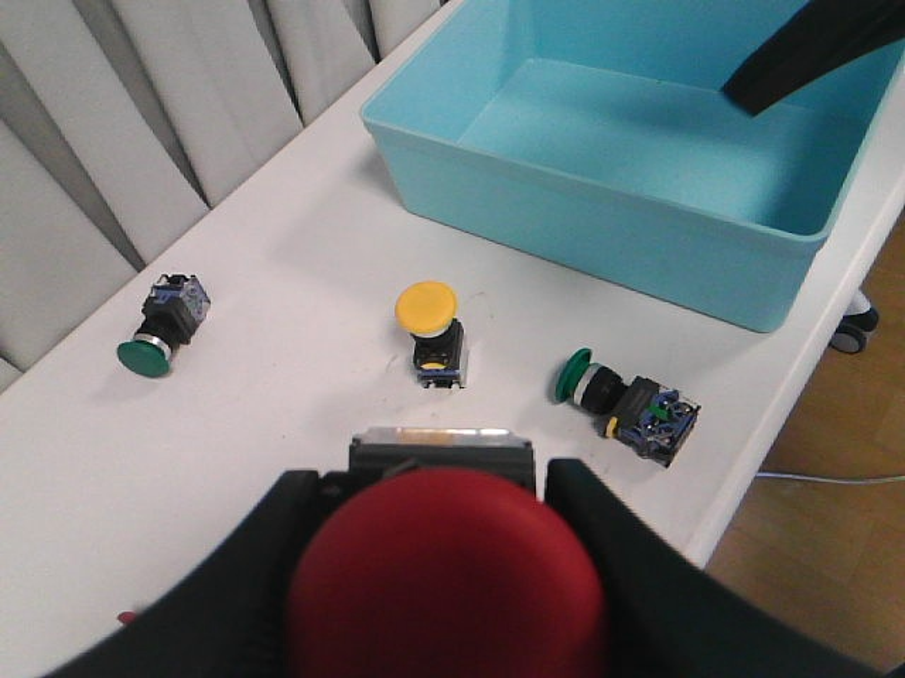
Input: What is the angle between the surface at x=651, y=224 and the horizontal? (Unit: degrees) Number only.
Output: 85
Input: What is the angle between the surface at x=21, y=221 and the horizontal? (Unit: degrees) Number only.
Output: 84
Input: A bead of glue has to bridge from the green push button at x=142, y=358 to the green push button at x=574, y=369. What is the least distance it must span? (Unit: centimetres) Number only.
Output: 27.2
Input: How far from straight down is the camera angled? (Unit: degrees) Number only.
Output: 36
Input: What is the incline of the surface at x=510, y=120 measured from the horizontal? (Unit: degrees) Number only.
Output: 1
